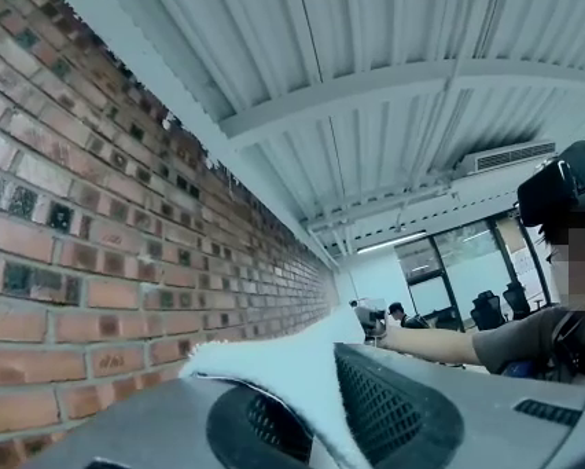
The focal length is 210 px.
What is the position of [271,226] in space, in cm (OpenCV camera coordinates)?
(-14.3, -5.5, 139.2)

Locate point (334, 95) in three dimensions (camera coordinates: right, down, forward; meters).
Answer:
(0.207, -0.764, 1.002)

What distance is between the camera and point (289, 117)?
1067 mm

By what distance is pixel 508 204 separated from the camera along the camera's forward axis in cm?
331.3

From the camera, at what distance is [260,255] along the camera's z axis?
1.065m

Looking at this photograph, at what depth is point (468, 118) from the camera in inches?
52.36

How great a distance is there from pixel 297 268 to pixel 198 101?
4.431 ft

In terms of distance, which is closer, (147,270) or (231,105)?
(147,270)

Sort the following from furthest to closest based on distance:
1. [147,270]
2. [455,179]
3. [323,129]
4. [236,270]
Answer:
[455,179] > [323,129] > [236,270] > [147,270]

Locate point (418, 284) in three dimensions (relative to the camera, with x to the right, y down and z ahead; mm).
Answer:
(2596, 1033, 3731)

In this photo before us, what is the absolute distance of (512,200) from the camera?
10.800ft

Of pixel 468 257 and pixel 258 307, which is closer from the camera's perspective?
pixel 258 307

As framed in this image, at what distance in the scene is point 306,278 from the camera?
1878mm

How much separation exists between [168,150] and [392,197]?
225.3 cm

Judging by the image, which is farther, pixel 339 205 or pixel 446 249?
pixel 446 249

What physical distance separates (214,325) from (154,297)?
0.217 meters

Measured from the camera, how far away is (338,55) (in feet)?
2.992

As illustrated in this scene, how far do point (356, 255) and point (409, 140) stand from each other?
9.202 feet

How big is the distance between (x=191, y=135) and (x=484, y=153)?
2485 millimetres

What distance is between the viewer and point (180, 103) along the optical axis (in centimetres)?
70.3

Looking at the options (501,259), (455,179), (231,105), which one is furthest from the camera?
(501,259)

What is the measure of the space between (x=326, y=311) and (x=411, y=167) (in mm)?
1899

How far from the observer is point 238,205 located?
995 millimetres
